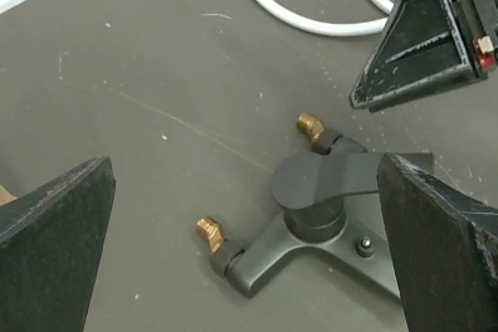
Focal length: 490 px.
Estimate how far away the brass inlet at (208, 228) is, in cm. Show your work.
Real size ≈ 3.0 cm
Edges: (202, 217), (219, 245)
Size in the image = sqrt((219 - 202)^2 + (245 - 217)^2) = 33 px
Depth = focal length * real size / size in the image = 490 * 3.0 / 33 = 44.5 cm
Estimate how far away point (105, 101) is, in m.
0.547
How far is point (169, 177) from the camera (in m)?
0.487
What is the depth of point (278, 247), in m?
0.409
